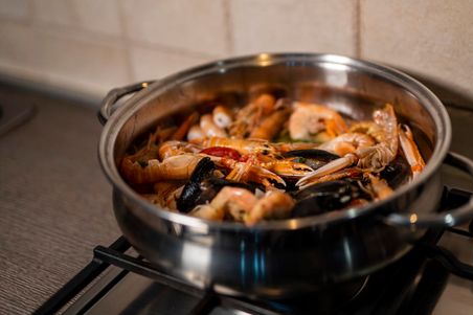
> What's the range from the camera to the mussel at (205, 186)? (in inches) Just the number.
33.1
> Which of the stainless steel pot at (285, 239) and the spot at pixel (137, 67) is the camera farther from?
spot at pixel (137, 67)
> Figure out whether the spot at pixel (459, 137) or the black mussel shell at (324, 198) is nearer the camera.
black mussel shell at (324, 198)
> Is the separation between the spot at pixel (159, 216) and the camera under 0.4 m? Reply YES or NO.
NO
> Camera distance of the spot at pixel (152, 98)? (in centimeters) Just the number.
94.3
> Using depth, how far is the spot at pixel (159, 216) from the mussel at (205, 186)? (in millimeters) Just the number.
94
